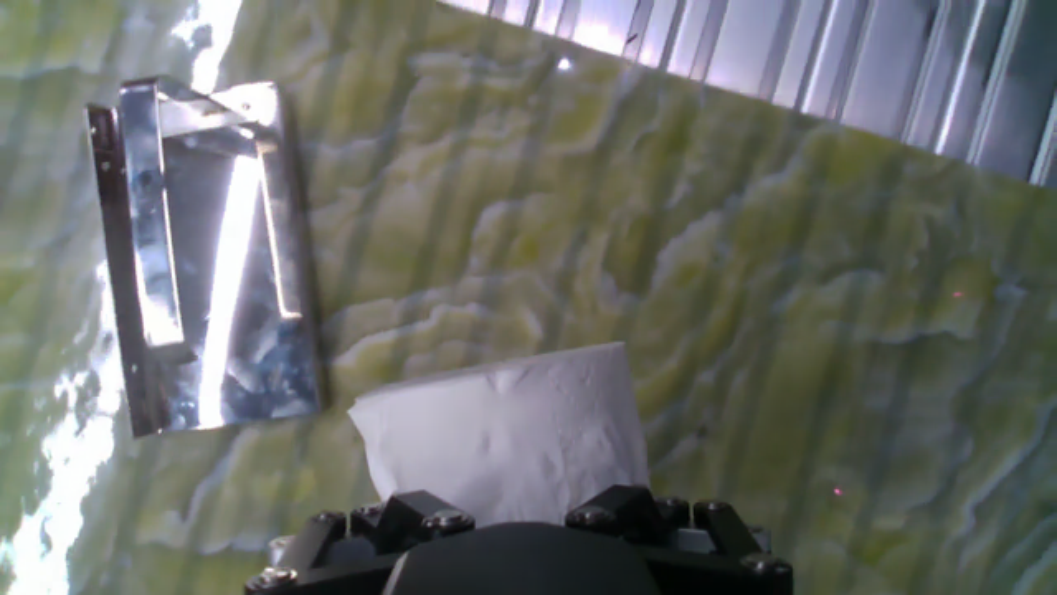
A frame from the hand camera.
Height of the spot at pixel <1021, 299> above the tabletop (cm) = 0
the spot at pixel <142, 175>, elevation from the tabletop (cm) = 8
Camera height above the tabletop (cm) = 42
